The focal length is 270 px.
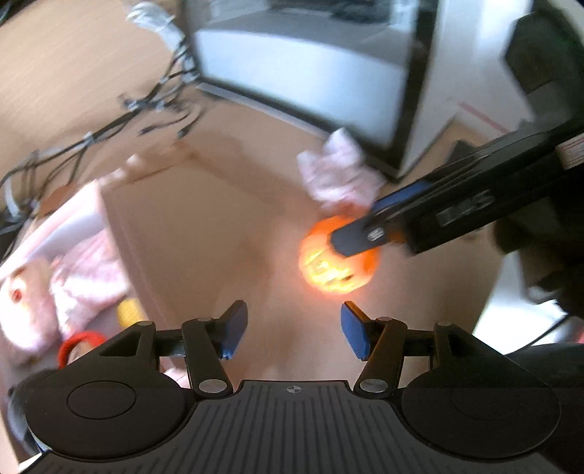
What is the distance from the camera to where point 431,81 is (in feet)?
0.494

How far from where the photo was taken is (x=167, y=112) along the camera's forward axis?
35.9 centimetres

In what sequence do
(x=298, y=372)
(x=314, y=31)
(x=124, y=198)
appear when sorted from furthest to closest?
(x=124, y=198) > (x=314, y=31) > (x=298, y=372)

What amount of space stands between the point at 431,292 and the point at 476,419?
175mm

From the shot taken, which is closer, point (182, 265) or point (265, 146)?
point (182, 265)

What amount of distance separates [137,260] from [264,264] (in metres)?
0.127

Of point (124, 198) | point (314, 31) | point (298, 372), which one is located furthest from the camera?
point (124, 198)

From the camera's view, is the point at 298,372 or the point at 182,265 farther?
the point at 182,265

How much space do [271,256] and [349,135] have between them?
0.136 m

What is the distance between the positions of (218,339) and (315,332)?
0.104 m

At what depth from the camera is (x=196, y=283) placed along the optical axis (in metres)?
0.215

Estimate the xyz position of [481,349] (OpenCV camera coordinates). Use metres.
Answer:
(0.061, 0.036, 0.068)

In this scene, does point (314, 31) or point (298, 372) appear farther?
point (314, 31)

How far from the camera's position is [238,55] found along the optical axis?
0.876 ft

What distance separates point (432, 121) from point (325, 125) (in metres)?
0.107

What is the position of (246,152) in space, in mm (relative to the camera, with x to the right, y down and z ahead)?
(-54, -100, 297)

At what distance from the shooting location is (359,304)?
19.8 centimetres

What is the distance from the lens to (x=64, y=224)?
0.612 feet

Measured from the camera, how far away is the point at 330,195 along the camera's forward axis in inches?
8.10

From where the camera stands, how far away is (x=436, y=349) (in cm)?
7.3

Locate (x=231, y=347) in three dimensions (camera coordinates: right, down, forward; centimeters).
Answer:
(-2.6, 4.5, 10.7)

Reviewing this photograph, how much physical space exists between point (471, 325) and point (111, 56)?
56.2 centimetres

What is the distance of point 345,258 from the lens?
166mm
